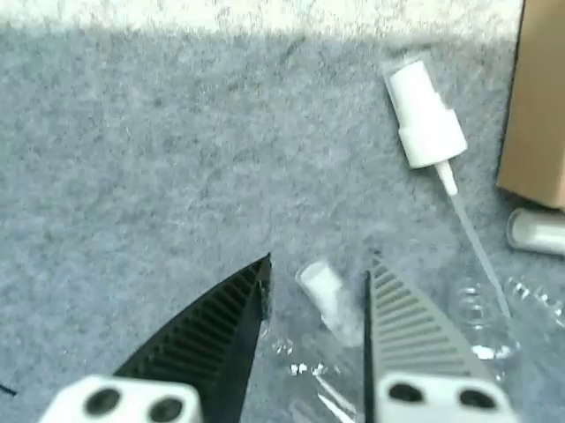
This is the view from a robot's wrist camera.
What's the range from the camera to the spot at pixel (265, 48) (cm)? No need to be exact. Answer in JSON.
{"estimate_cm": 16}
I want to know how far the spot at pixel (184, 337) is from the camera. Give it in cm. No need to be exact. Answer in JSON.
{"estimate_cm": 10}
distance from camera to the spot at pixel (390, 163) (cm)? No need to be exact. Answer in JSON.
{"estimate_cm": 17}
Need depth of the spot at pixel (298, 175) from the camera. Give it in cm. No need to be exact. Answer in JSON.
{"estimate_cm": 17}
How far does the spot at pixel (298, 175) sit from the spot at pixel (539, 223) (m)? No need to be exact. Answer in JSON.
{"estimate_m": 0.10}
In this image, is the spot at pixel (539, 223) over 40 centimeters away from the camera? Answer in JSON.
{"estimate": false}
